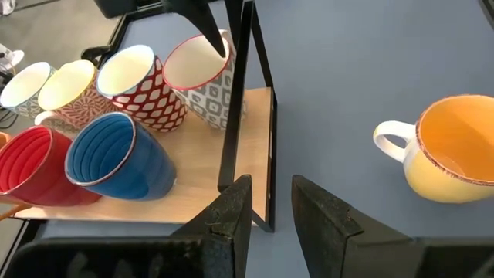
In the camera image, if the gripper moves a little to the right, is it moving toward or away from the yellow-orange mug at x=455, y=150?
toward
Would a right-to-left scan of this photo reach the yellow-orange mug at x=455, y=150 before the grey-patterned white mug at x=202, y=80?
yes
